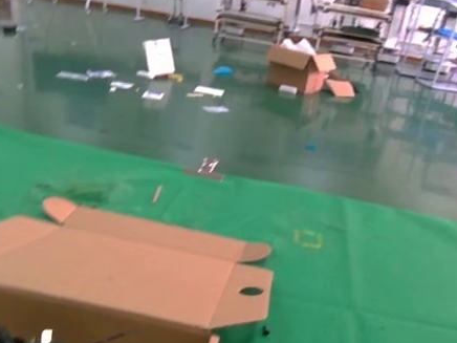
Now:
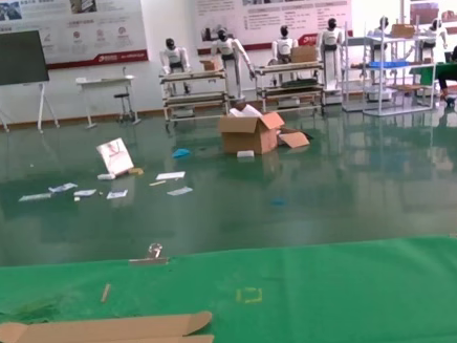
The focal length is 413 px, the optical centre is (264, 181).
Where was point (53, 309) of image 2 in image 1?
[103, 197]
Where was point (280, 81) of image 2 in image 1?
[340, 23]
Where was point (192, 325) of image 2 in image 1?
[247, 254]
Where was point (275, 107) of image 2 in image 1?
[327, 49]
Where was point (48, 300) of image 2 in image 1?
[98, 186]
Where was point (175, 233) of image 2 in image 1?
[202, 149]
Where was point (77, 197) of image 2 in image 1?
[113, 87]
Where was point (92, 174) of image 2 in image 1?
[131, 69]
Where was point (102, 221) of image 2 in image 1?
[132, 118]
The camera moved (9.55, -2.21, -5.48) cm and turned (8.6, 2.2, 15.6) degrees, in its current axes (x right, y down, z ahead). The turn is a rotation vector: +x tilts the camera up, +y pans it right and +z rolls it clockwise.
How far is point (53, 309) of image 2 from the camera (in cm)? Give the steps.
Match in image 1: (103, 197)
Lens distortion: small
Corrected for the turn = (103, 197) rotated by (-8.6, -2.2, -15.6) degrees = (100, 307)
Disparity in x = 100 - 53 = 47 px
Pixels from centre = 100 - 264 = -164 px
Depth = (focal length · move right - pixels from centre · move ahead) / disparity = (413 · 9.55 - (-164) · (-5.48)) / 47 = (3944.15 - 898.72) / 47 = 3045.43 / 47 = 64.8 cm
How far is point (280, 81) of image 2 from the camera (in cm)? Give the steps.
Match in image 1: (340, 23)
Lens distortion: small
Corrected for the turn = (340, 23) rotated by (-8.6, -2.2, -15.6) degrees = (286, 79)
Disparity in x = 286 - 280 = 6 px, too small to triangulate
Depth by eye ≈ 643.9 cm
